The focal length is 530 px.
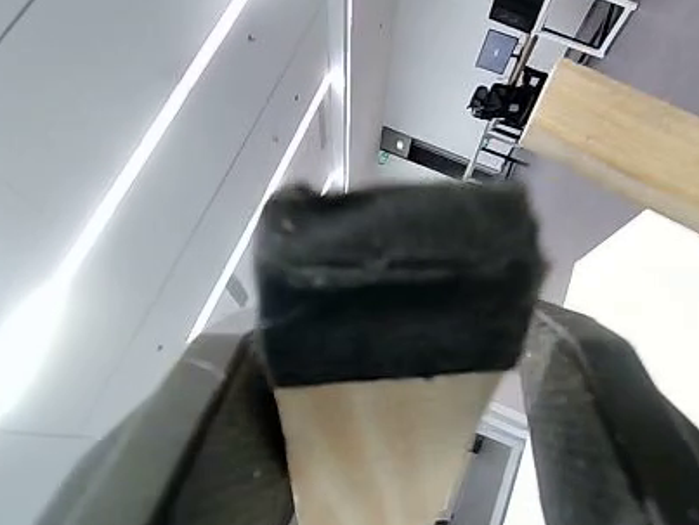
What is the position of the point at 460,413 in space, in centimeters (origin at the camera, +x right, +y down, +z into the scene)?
(1.8, 2.4, 8.1)

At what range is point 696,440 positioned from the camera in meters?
0.057

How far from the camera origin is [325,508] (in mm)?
97

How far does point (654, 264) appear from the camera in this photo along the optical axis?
1.769ft

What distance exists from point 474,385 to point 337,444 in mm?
24

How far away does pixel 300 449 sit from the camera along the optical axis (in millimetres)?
84

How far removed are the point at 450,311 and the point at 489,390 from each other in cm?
1.8

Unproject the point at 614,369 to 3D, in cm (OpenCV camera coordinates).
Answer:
(3.5, 1.4, 6.6)

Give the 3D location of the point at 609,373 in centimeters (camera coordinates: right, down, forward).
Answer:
(3.4, 1.5, 6.5)

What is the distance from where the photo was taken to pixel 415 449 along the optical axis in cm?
8.7

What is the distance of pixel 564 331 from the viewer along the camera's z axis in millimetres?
73

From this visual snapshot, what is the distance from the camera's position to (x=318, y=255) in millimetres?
66

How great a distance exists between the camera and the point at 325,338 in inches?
2.80

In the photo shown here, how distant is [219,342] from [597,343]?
0.053 metres

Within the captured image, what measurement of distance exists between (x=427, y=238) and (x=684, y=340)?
18.36 inches

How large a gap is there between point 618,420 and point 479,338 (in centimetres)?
2.1

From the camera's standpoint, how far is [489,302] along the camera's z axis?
0.224ft
